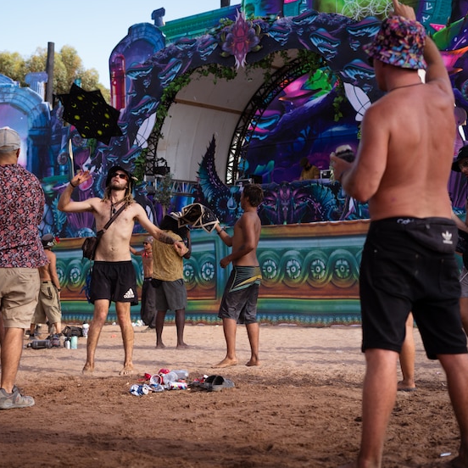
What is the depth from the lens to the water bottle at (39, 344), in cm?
1064.8
